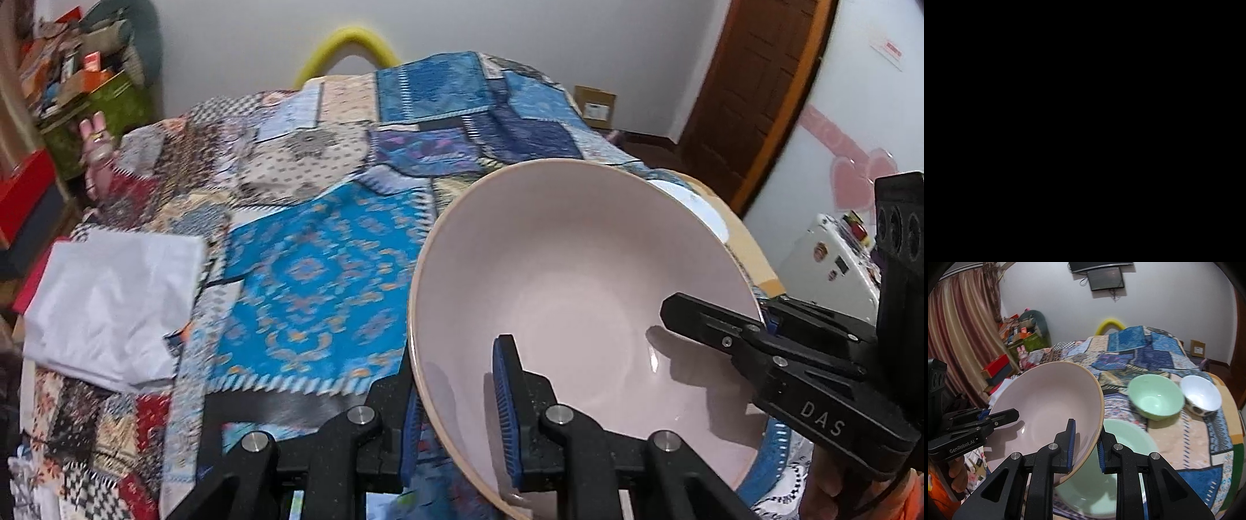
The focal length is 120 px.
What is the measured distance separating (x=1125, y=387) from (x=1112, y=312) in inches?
53.19

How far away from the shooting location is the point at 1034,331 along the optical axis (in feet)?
4.898

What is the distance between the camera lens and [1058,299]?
1.261 metres

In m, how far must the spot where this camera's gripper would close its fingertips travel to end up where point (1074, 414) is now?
0.026

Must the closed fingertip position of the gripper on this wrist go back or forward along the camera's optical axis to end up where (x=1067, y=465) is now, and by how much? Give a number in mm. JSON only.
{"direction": "back", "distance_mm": 66}

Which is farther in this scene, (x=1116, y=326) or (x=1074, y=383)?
(x=1116, y=326)

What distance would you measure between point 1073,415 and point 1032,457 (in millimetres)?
84

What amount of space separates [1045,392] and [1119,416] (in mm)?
176

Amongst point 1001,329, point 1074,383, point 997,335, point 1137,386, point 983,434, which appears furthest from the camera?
point 1001,329

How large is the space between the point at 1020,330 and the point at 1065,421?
1.818m

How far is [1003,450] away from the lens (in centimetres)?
12.6

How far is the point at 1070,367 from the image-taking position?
0.486ft

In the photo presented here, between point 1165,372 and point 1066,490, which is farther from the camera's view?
point 1165,372

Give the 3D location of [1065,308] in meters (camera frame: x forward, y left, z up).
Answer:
(1.343, 0.242, 1.142)

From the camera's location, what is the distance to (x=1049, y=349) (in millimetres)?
1059

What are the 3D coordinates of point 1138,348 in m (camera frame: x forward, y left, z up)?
(0.616, -0.313, 0.255)

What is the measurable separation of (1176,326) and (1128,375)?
148.6cm

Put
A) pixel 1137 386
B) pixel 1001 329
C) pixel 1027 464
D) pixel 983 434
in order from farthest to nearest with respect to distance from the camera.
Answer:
1. pixel 1001 329
2. pixel 1137 386
3. pixel 983 434
4. pixel 1027 464

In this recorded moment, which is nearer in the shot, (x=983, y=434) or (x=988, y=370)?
(x=983, y=434)

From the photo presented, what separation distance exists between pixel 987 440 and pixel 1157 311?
172.7 cm

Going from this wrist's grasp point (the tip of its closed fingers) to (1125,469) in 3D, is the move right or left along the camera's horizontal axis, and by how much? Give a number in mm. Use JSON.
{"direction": "right", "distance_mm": 22}

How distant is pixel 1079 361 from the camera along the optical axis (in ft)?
2.125

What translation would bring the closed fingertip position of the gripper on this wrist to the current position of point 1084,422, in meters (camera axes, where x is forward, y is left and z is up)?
(0.000, 0.000, 0.006)

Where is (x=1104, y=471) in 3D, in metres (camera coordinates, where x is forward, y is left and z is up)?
(0.064, -0.013, -0.048)

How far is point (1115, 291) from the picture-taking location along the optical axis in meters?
1.031

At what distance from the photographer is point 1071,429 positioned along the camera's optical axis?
0.326 ft

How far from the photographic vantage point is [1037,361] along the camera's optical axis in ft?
3.275
